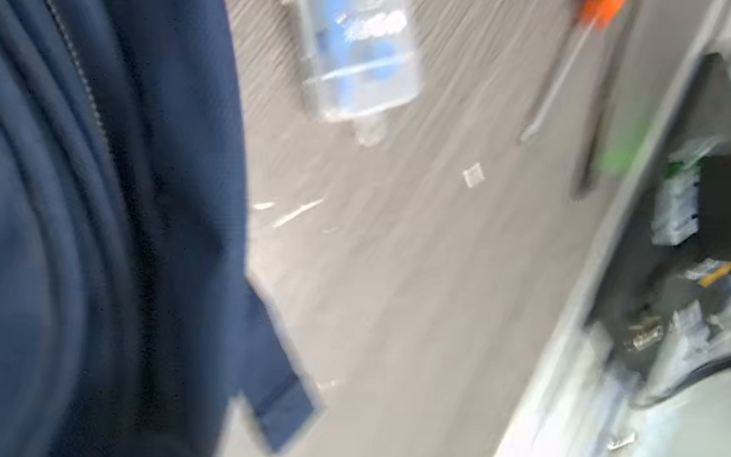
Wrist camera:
(1) Checking: how far is point (676, 137) from my camera right now? Answer in a sentence.
Solution: The distance between the camera and point (676, 137) comes out to 38.3 cm.
(2) what's the real distance point (478, 17) to point (698, 169)
Answer in a sentence.
Solution: distance from point (478, 17) to point (698, 169) is roughly 16.2 cm
(3) distance from camera to point (478, 17)? Answer in a sentence.
Solution: In camera coordinates, point (478, 17) has a depth of 28.1 cm.
(4) Checking: how far is point (312, 337) from my camera right now? Answer in a sentence.
Solution: Judging by eye, point (312, 337) is 22.1 cm from the camera.
(5) Where along the depth axis is point (407, 167), counting from the camera? Answer in a sentence.
Solution: The range from the camera to point (407, 167) is 25.2 cm.
(6) Depth check: is point (698, 169) in front of point (356, 129) from the camera's point of view?
Solution: No.
(7) How much distance separates the camera from point (605, 111)? Answer in a sentence.
Solution: The camera is separated from point (605, 111) by 35.0 cm.
(8) How far is it from point (407, 167) over to point (356, 129)? Answer in a sentence.
Solution: The 3D distance between point (407, 167) and point (356, 129) comes to 3.0 cm.
